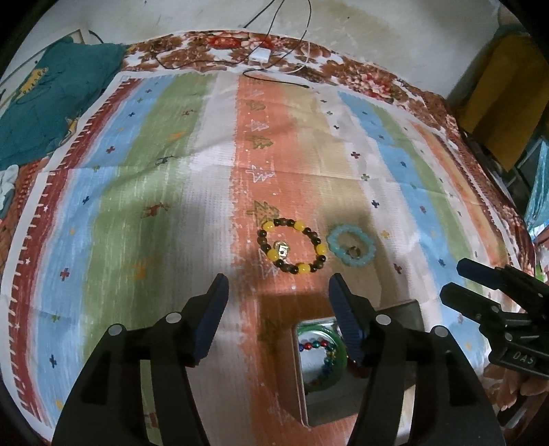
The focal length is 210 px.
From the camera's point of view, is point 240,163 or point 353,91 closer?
point 240,163

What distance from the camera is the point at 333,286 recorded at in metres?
0.109

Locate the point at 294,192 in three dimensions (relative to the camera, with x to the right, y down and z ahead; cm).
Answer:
(2.4, -4.9, 30.2)

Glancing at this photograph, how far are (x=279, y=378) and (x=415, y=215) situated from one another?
1.174ft

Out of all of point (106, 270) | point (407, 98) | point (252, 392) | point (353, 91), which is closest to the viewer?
point (252, 392)

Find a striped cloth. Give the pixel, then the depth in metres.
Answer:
[165,192], 0.249 metres

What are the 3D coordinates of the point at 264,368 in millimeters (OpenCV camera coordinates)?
(-14, 141, 176)

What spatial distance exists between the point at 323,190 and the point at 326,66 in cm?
67.0

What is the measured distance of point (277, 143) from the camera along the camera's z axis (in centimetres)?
34.7

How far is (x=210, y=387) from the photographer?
0.489 ft

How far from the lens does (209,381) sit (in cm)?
15.3

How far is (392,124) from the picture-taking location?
55.7cm

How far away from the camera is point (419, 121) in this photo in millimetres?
702

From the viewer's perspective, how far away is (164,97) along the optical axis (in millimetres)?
369

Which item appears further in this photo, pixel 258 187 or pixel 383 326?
pixel 258 187

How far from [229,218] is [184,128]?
0.683ft

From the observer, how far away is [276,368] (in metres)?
0.178

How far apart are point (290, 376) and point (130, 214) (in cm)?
25.3

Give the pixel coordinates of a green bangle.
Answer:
(335,347)
